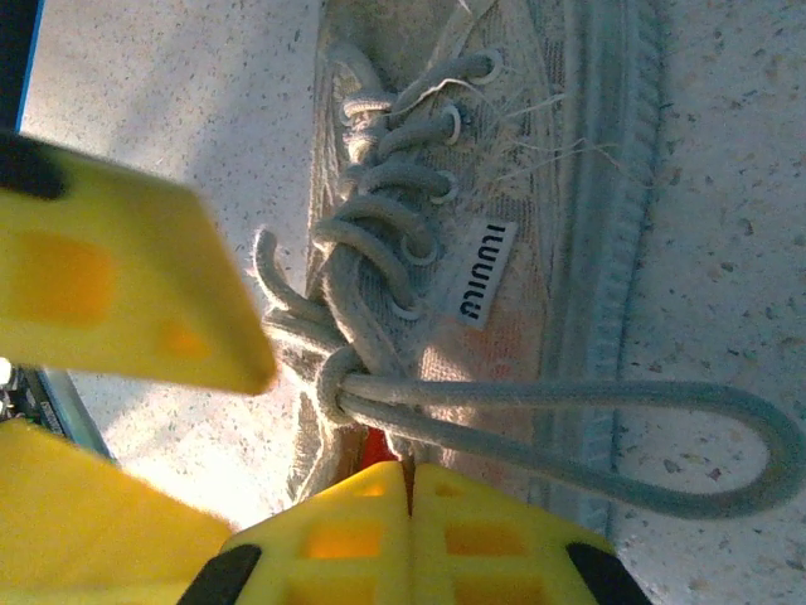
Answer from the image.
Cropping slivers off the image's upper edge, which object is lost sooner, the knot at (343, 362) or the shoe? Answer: the shoe
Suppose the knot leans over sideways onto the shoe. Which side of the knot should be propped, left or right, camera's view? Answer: right
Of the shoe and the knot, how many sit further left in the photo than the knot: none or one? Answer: none
